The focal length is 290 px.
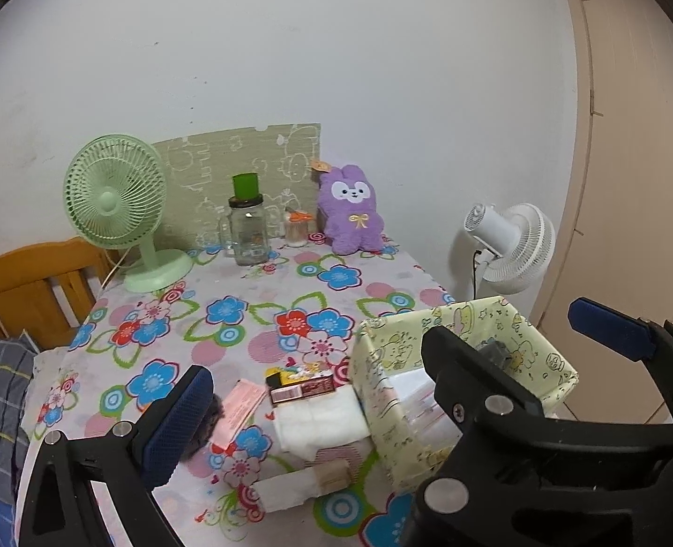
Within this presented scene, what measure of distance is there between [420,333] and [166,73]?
2.353 ft

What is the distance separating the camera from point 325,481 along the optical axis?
0.21 metres

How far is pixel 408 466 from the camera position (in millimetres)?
163

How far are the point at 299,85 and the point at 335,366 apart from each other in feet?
1.96

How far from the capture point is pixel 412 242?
85.4cm

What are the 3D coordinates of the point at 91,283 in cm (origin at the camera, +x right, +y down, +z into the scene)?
(-69.2, 1.8, 59.7)

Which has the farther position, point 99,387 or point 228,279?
point 228,279

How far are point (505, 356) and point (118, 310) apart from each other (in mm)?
635

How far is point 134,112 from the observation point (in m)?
0.47

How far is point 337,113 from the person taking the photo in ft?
2.04

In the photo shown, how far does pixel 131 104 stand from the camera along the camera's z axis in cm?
45.2

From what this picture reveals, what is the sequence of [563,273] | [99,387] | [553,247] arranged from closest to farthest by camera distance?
[99,387], [553,247], [563,273]

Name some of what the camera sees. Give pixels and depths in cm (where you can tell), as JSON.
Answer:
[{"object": "small red carton", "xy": [304, 387], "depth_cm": 28.3}, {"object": "folded white cloth", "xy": [318, 423], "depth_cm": 25.4}, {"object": "glass jar", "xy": [248, 230]}, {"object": "flowered tablecloth", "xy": [234, 315], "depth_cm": 44.3}, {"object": "purple plush rabbit", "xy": [351, 216], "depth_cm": 61.5}, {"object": "green desk fan", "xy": [117, 198], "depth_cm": 36.2}]

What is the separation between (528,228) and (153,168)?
2.919ft

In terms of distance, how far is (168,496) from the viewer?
181mm

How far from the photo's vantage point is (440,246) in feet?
2.93

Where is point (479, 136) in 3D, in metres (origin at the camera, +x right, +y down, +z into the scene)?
(0.440, -0.426, 0.741)
